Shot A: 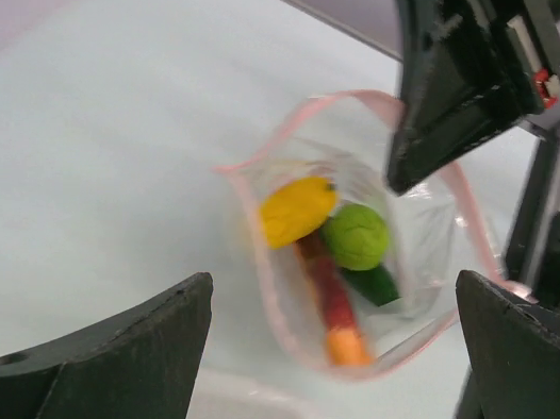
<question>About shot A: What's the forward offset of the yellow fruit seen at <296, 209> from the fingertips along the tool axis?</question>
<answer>about 17.4 centimetres</answer>
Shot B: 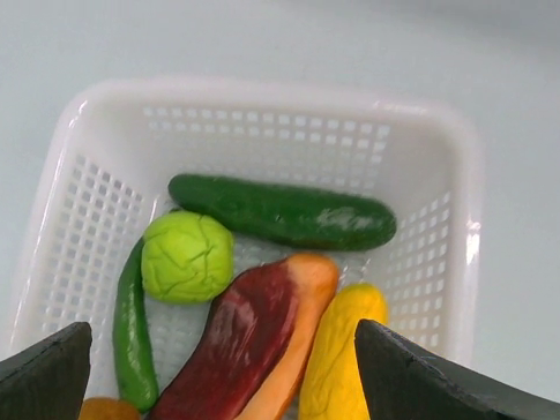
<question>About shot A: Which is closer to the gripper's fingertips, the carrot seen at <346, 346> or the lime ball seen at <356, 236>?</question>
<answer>the carrot</answer>
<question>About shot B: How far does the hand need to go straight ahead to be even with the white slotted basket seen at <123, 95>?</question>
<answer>about 19.6 centimetres</answer>
